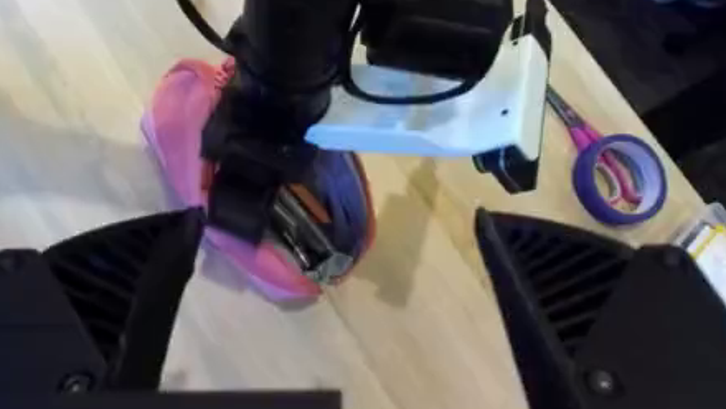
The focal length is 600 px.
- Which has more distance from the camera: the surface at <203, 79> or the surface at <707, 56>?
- The surface at <707, 56>
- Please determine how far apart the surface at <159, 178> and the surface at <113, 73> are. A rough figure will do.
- 106 mm
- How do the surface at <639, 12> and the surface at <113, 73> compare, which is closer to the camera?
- The surface at <113, 73>
